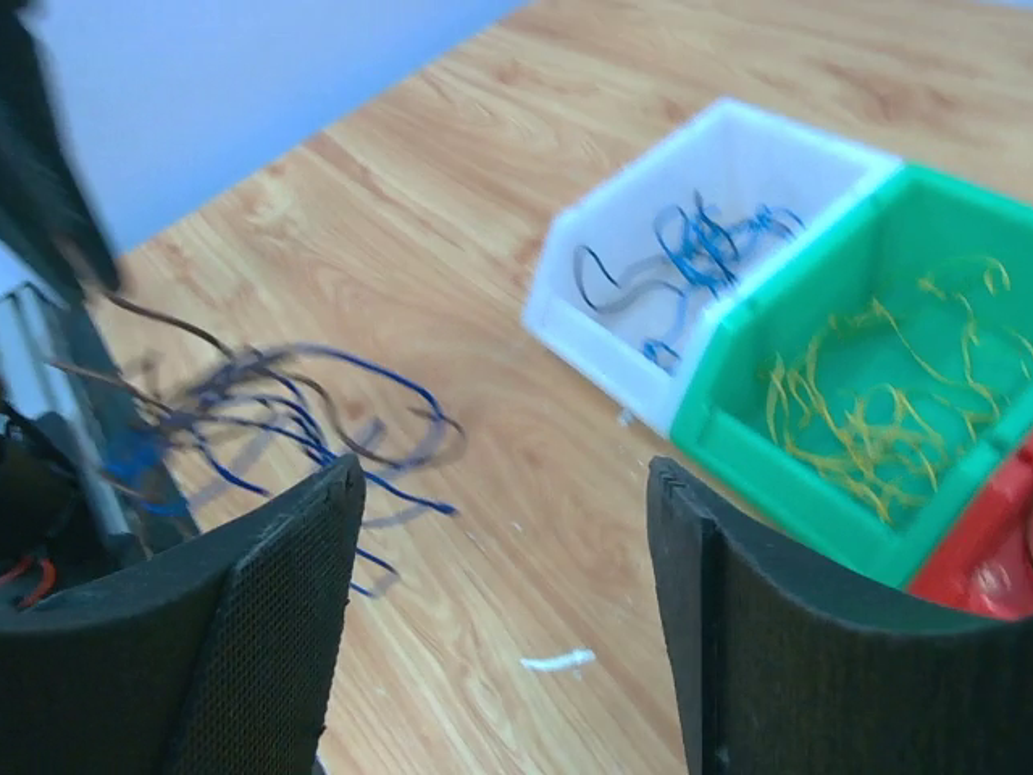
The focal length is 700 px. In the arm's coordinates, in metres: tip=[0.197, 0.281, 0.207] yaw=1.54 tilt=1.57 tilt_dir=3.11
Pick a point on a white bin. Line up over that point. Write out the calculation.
White bin: pixel (748, 157)
Where the gripper would land: (621, 722)
Error right in the image ≈ 0.107 m
Error up in the image ≈ 0.295 m
Image right, in the arm's axes = (cos(yaw), sin(yaw)) = (cos(1.54), sin(1.54)) = (0.031, 1.000)
Image up, in the arm's axes = (-sin(yaw), cos(yaw)) = (-1.000, 0.031)
Move = error right × image right + error up × image up = 0.107 × (0.031, 1.000) + 0.295 × (-1.000, 0.031) = (-0.292, 0.116) m
Target = tip + move = (0.197, 0.281) + (-0.292, 0.116) = (-0.095, 0.397) m
Distance to move = √((-0.292)² + 0.116²) = 0.314 m
Lined up before the move (within 0.02 m)? 0.314 ≥ 0.02, so no
